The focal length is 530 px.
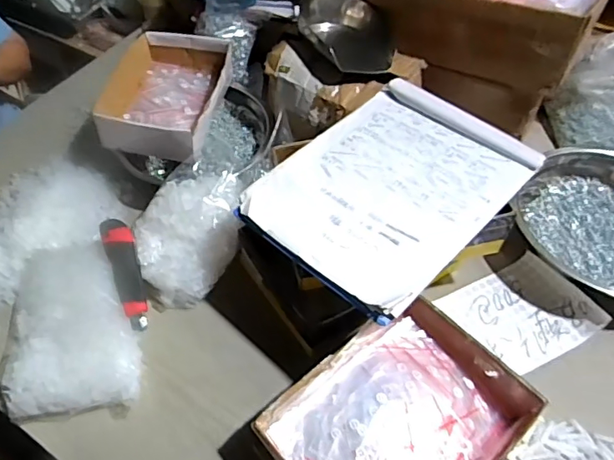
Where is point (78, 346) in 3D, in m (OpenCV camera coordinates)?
(-0.273, 0.138, 0.598)

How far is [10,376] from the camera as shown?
1.871 ft

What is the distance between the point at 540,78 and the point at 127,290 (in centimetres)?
62.3

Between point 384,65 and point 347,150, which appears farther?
point 384,65

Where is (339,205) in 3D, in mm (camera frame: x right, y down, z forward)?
(33, -28, 599)

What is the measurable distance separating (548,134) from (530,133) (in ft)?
0.103

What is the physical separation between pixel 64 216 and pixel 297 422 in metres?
0.427

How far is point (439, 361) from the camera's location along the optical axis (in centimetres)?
62.0

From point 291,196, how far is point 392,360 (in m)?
0.215

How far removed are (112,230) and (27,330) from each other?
0.161 meters

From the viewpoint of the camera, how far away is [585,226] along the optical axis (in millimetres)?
784

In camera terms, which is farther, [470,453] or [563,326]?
[563,326]

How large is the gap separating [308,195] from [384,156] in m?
0.111

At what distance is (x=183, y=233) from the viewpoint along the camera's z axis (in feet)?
2.222

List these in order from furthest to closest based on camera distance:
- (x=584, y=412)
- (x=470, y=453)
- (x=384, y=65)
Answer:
(x=384, y=65) > (x=584, y=412) > (x=470, y=453)

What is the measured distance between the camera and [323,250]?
1.841ft

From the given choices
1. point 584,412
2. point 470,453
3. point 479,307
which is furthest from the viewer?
point 479,307

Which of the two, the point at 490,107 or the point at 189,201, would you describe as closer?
the point at 189,201

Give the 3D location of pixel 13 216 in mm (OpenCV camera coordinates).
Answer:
(-424, -19, 711)

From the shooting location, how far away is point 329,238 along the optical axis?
57.4 cm

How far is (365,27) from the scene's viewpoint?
79.7cm

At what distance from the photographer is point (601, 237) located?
2.559ft

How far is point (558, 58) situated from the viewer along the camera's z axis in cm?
73.5
